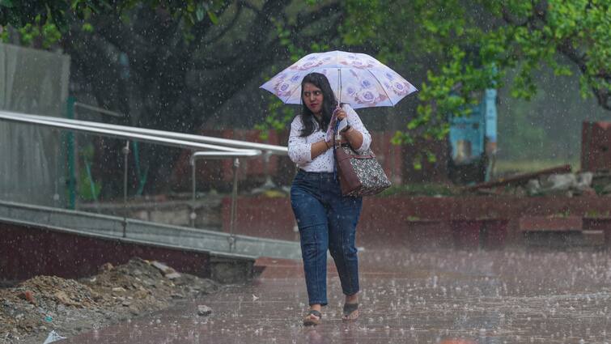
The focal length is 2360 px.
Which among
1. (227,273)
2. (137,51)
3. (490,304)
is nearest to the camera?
(490,304)

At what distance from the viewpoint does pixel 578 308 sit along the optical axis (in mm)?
16844

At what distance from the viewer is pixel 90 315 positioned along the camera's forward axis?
16719 mm

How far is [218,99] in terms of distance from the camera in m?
38.5

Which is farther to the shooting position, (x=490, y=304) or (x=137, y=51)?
(x=137, y=51)

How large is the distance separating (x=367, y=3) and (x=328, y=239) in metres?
19.1

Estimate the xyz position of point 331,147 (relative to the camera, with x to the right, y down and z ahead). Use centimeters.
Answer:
(17, -16, 1522)

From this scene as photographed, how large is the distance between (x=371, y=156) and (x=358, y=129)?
219 millimetres

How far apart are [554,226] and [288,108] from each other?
265 inches

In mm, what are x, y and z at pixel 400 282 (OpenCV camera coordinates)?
(854, 1000, 21297)

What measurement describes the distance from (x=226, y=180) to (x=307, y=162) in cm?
2817

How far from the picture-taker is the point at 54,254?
22031 millimetres

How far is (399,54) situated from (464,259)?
8.74m

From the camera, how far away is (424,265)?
25.8m

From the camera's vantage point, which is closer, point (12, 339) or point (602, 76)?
point (12, 339)

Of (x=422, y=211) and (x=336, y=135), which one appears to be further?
(x=422, y=211)

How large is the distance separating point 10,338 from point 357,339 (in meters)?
2.24

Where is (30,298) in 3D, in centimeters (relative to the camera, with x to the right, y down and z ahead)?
(-195, 89, 1673)

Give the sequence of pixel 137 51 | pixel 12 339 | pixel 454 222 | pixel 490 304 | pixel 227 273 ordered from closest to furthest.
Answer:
pixel 12 339 < pixel 490 304 < pixel 227 273 < pixel 454 222 < pixel 137 51

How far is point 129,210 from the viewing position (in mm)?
34562

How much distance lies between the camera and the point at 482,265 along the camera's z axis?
25797 millimetres

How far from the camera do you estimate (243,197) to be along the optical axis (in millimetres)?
35906

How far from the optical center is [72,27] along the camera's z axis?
36.8 metres
